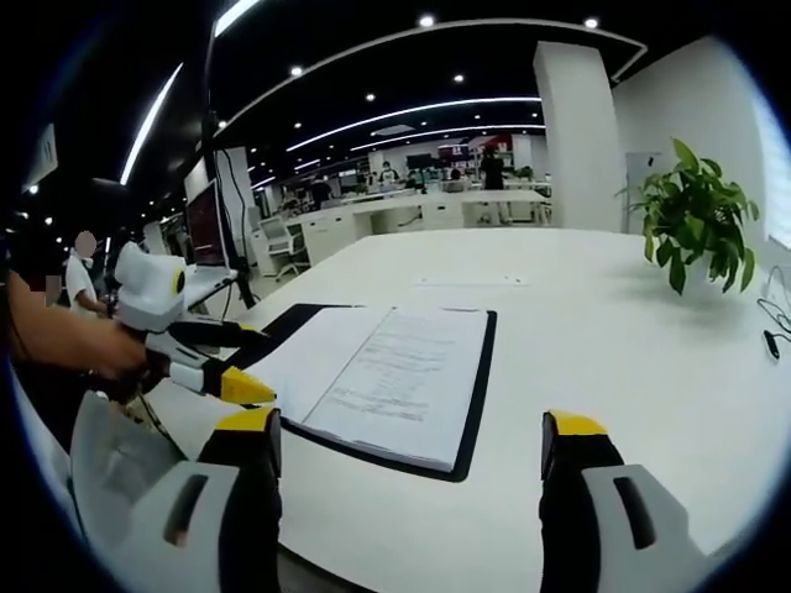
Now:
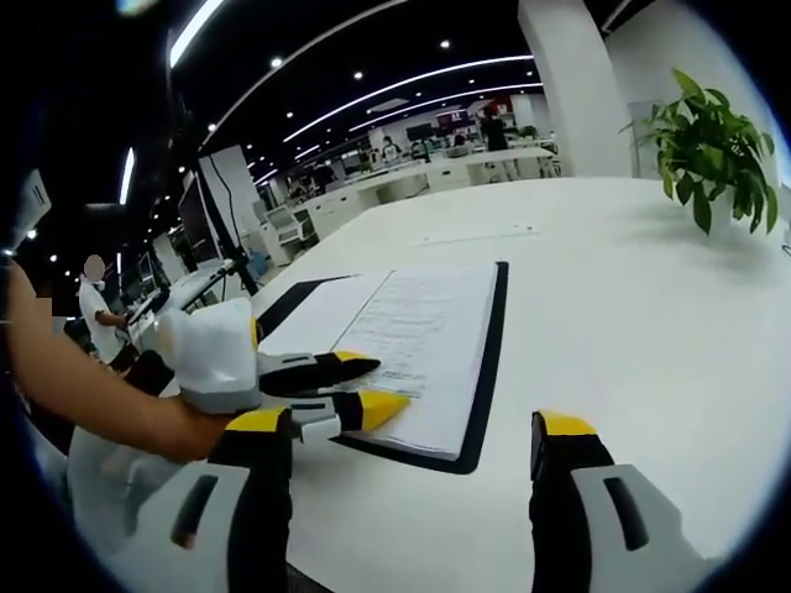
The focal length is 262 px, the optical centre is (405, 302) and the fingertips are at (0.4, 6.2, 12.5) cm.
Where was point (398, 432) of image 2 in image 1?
[401, 447]
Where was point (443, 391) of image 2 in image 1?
[440, 416]
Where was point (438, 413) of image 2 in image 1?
[435, 433]
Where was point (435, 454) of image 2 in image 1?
[432, 465]
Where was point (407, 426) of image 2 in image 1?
[409, 443]
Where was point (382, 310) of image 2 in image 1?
[385, 343]
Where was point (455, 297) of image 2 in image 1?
[451, 339]
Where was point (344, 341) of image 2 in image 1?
[351, 367]
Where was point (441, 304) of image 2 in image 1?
[440, 344]
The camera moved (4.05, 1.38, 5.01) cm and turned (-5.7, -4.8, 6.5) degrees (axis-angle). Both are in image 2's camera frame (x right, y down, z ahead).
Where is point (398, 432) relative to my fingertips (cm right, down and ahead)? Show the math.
In image 1: (401, 447)
Lens distortion: too large to triangulate
Depth ≈ 19.3 cm
Right of the camera ≈ -0.6 cm
Down from the camera ≈ 10.5 cm
Offset = (right, down, depth) − fingertips = (-0.6, 10.5, 19.3) − (0.4, 6.2, 12.5) = (-1.0, 4.3, 6.8) cm
Between the fingers? no
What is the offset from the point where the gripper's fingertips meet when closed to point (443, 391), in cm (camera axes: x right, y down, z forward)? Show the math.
In image 1: (440, 416)
Lens distortion: too large to triangulate
Depth ≈ 21.6 cm
Right of the camera ≈ 3.2 cm
Down from the camera ≈ 7.7 cm
Offset = (right, down, depth) − fingertips = (3.2, 7.7, 21.6) − (0.4, 6.2, 12.5) = (2.8, 1.5, 9.1) cm
Between the fingers? no
